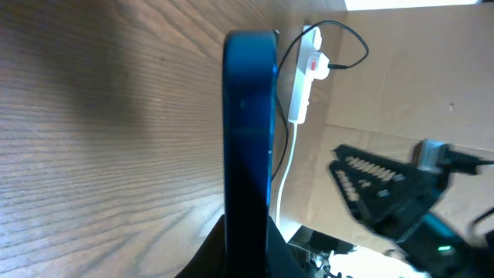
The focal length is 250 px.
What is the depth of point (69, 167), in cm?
17.1
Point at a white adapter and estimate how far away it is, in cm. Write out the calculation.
Location: (312, 62)
Endpoints: (303, 122), (319, 29)
Apparent size = sqrt((319 - 303)^2 + (122 - 29)^2) = 94 px
Physical size: about 20.2 cm
Depth = focal length * physical size / apparent size = 250 * 20.2 / 94 = 53.7 cm
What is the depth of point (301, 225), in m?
0.94
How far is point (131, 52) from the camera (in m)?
0.19
